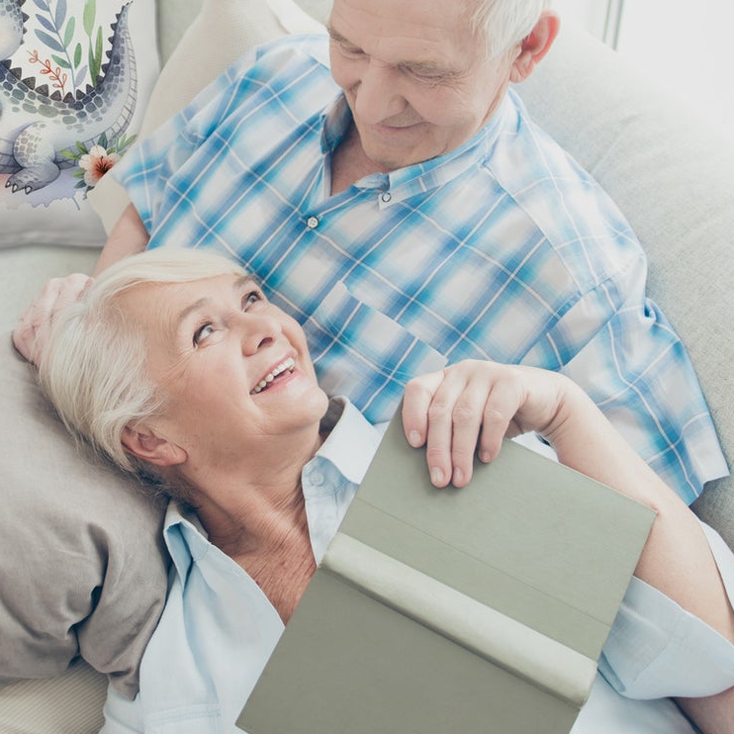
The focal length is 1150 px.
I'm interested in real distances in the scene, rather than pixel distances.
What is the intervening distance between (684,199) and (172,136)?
648 millimetres

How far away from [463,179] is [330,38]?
208mm

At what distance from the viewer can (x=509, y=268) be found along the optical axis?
1.21 meters

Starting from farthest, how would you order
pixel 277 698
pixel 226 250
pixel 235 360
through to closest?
pixel 226 250 > pixel 235 360 > pixel 277 698

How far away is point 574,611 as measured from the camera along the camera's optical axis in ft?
2.98

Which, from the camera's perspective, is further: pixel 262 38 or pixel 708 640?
pixel 262 38

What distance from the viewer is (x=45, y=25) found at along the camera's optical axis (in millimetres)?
1630

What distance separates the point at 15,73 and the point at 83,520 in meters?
0.83

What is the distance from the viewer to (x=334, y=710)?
0.91 m

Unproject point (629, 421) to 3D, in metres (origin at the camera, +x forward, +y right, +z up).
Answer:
(1.14, 0.25, -0.05)

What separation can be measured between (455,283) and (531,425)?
0.23 metres

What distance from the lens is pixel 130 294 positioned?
3.62ft

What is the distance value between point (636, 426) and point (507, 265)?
209mm

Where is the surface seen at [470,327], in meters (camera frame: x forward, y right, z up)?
(1.23, 0.11, 0.04)

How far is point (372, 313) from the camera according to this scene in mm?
1253

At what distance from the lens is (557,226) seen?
119 centimetres

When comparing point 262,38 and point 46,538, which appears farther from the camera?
point 262,38

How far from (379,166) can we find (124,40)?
2.12 ft

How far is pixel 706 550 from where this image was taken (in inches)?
41.2

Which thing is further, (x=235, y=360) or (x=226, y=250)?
(x=226, y=250)

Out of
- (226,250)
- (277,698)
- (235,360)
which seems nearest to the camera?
(277,698)

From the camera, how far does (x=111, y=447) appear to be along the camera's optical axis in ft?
3.65

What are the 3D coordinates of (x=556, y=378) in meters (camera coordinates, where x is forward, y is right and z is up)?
(1.07, 0.17, -0.01)
